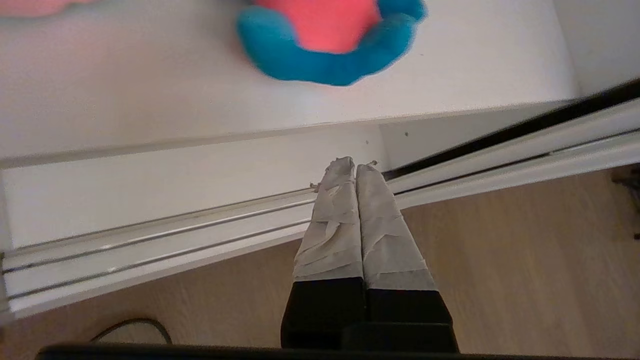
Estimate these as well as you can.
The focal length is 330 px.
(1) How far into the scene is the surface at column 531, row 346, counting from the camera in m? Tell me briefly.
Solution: Around 1.053 meters.
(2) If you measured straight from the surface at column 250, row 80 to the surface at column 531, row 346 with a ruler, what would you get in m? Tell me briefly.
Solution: I'd say 1.260 meters.
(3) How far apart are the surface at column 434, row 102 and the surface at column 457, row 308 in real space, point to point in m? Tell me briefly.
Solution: Somewhere around 0.836 meters.
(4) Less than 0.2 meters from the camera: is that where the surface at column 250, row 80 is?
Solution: nope
